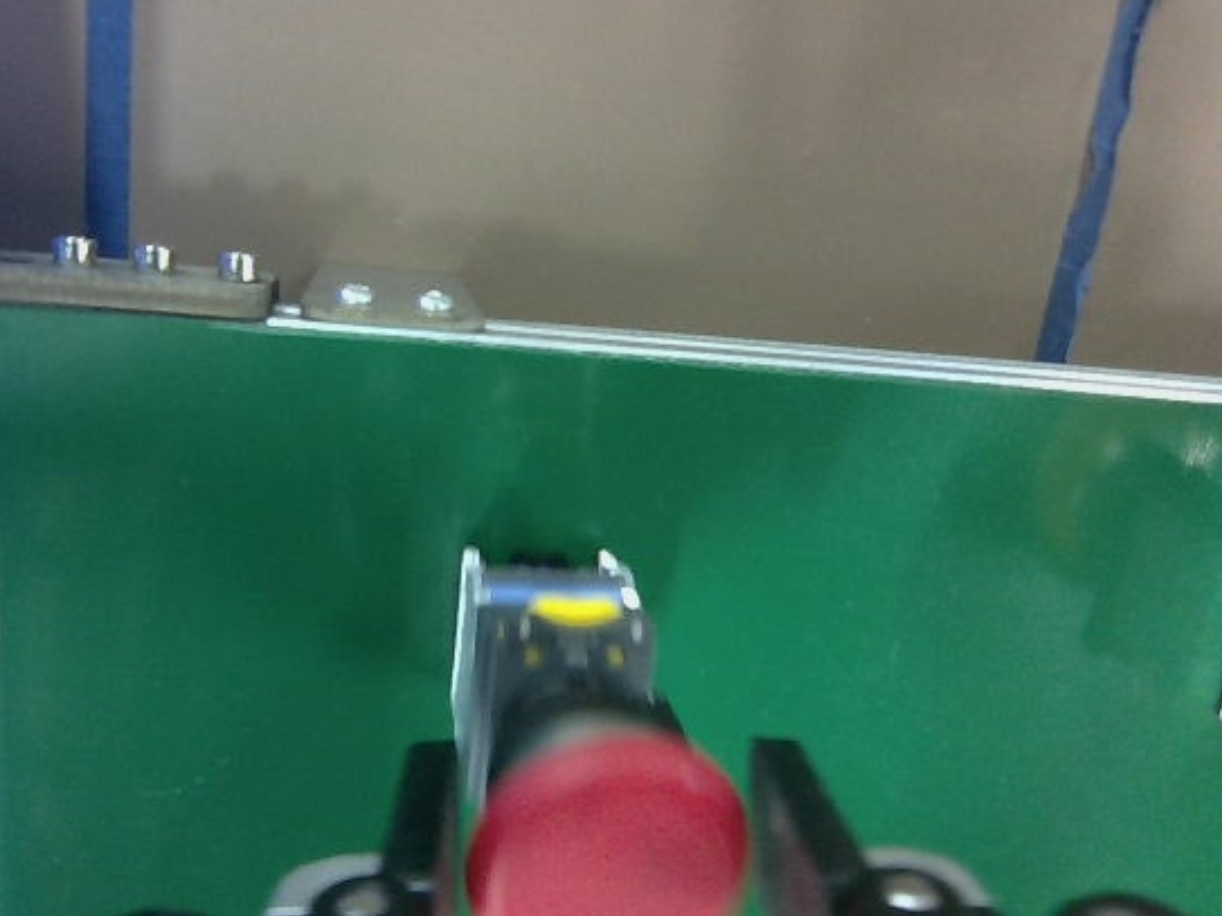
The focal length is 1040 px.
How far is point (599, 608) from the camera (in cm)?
18.0
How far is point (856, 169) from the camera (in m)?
0.262
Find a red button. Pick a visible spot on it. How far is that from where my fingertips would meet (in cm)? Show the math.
Where the fingertips would meet: pixel (602, 803), depth ≈ 16.0 cm
Red button: pixel (613, 842), depth ≈ 14.4 cm
Ahead = object depth − fingertip depth = 14.4 − 16.0 = -1.6 cm
Right of the fingertips ≈ 0.0 cm
Down from the fingertips ≈ 0.0 cm
Total distance = √(ahead² + right² + down²) = √((-1.6)² + 0.0² + 0.0²) = 1.6 cm
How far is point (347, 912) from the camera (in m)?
0.115
